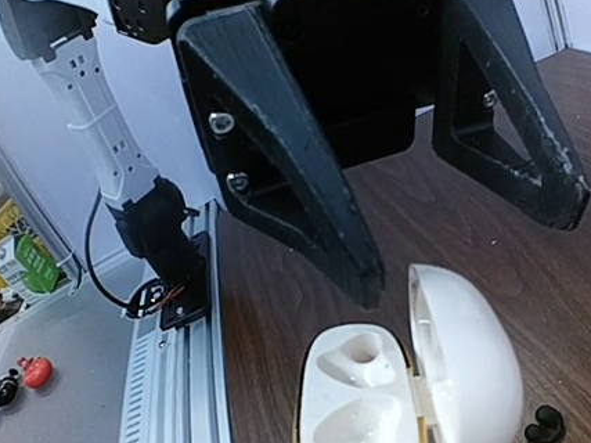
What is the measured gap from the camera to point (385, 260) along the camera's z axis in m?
0.472

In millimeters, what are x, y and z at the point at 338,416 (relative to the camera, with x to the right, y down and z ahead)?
(7, 34, 77)

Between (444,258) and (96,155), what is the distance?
381 mm

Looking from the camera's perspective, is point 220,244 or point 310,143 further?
point 220,244

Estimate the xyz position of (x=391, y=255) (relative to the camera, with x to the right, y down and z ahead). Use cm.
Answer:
(9.7, 3.5, 47.3)

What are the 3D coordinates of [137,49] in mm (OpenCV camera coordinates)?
(-252, -266, 677)

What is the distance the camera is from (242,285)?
21.61 inches

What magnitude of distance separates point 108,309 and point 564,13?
93.9 centimetres

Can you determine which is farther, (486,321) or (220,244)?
(220,244)

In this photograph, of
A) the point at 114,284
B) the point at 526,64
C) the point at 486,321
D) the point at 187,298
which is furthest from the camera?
the point at 114,284

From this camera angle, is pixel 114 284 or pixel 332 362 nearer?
pixel 332 362

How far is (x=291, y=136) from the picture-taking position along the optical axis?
9.5 centimetres

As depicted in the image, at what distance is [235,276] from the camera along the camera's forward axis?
0.574m

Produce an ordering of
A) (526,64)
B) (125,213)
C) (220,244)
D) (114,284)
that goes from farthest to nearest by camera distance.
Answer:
1. (114,284)
2. (220,244)
3. (125,213)
4. (526,64)

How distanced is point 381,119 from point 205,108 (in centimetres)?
6.3

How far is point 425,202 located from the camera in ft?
1.715

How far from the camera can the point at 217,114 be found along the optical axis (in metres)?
0.123

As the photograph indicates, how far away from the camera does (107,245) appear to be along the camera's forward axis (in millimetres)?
802

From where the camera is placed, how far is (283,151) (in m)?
0.095

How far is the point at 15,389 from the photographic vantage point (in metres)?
0.578

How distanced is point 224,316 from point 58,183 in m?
0.435

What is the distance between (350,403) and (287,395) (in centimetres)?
32.5

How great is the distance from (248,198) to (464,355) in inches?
3.16
